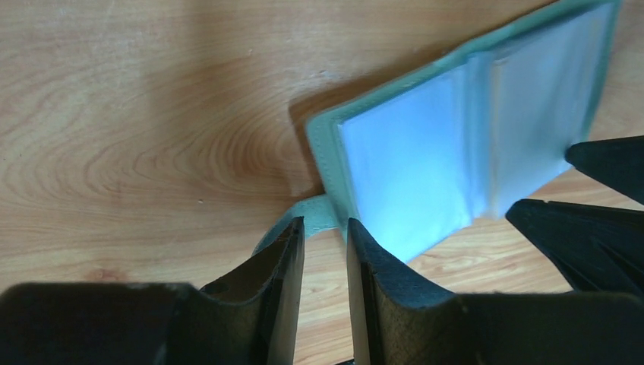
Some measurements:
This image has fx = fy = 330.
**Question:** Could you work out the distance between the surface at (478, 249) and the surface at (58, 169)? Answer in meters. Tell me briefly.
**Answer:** The surface at (58, 169) lies at a distance from the surface at (478, 249) of about 0.229 m.

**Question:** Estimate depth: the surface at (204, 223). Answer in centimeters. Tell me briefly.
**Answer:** The surface at (204, 223) has a depth from the camera of 14.1 cm.

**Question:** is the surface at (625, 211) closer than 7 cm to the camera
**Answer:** No.

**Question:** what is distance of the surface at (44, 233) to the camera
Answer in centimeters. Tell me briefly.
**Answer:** The z-distance from the camera to the surface at (44, 233) is 12.1 cm.

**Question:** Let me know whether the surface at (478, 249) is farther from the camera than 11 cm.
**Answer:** Yes.

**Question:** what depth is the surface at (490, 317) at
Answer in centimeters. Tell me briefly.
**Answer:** Seen from the camera, the surface at (490, 317) lies at a depth of 3.1 cm.

